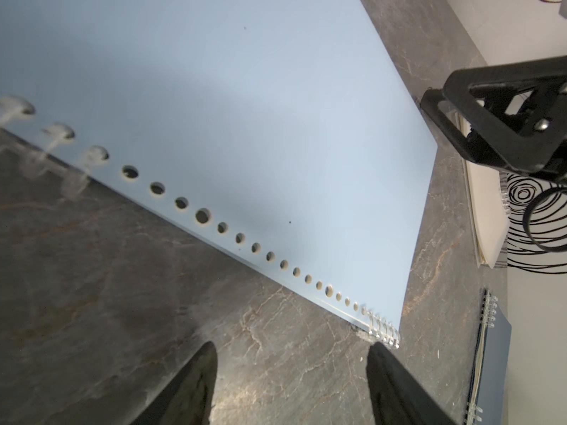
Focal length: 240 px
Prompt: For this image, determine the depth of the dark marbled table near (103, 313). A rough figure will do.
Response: Roughly 8 centimetres

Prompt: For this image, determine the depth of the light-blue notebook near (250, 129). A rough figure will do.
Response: Roughly 12 centimetres

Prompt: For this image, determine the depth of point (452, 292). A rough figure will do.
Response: Roughly 27 centimetres

